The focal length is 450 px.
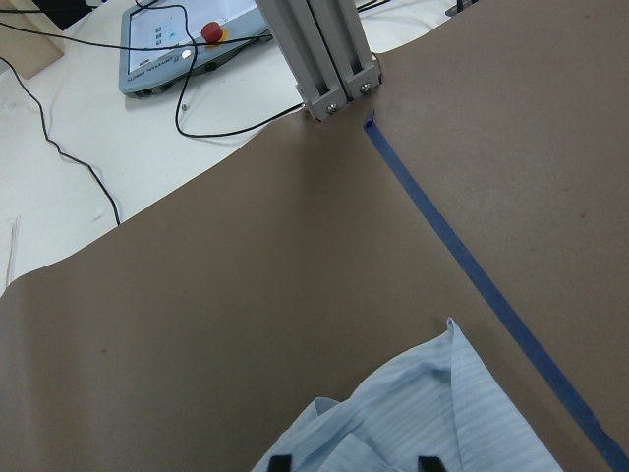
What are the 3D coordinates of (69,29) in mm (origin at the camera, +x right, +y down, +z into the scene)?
(-496, -413, 910)

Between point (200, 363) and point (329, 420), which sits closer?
point (329, 420)

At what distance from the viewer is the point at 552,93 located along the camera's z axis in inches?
12.96

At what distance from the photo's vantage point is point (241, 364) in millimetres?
319

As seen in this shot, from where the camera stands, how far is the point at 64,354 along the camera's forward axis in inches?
14.97

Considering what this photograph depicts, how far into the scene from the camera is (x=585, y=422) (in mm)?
234

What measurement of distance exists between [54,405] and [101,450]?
0.066 metres

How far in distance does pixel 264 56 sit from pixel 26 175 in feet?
1.403

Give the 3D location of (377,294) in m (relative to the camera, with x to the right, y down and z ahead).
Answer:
(0.042, 0.040, 0.306)

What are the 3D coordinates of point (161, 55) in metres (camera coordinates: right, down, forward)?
(-0.230, -0.267, 0.678)

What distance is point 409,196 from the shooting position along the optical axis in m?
0.333

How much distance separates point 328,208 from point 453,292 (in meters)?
0.115

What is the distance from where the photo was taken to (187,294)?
0.363 meters

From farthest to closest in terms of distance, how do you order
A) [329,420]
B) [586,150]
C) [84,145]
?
[84,145] > [586,150] > [329,420]

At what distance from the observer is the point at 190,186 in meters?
0.419

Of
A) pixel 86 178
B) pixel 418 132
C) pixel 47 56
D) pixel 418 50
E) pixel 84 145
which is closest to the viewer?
pixel 418 132

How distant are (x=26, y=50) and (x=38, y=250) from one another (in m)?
0.444

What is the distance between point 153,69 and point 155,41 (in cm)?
6.4

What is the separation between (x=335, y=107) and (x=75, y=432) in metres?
0.326

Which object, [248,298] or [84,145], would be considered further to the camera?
[84,145]

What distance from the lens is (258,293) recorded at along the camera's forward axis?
1.116 feet

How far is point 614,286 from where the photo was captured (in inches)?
10.15
